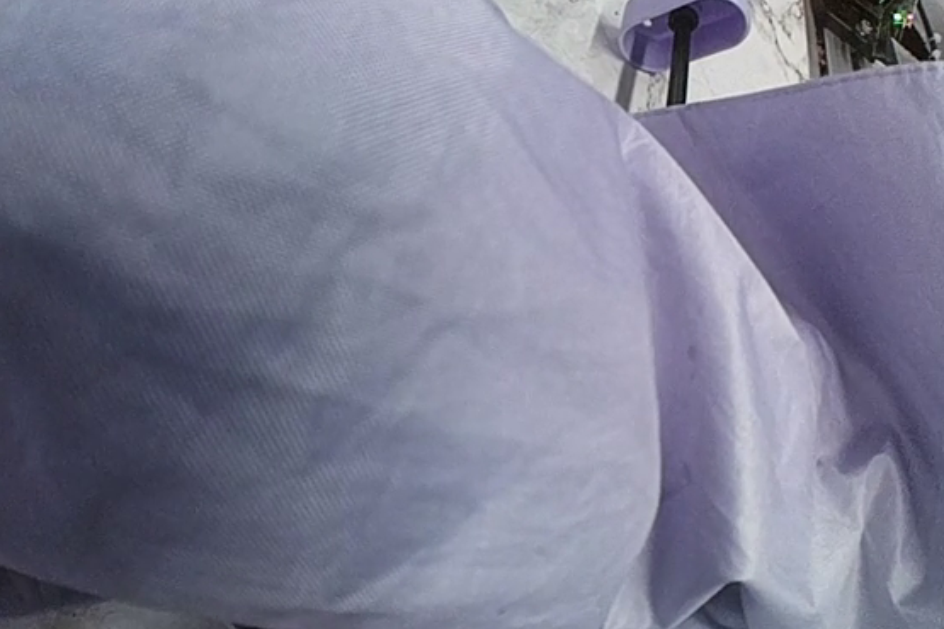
Find how much the thin black shaft located at column 684, row 19 is above or below the end effector axis, per the wrist camera. (Unit: centimeters)
Target offset 10.2 cm up.
What is the forward (approach-axis) distance from the jaw tips to the thin black shaft located at column 684, row 19, in centimeters?
14.2 cm.
How much do the fingers need to go left or right to get in line with the thin black shaft located at column 684, row 19, in centimeters?
Roughly 8.1 cm right for the thin black shaft located at column 684, row 19.
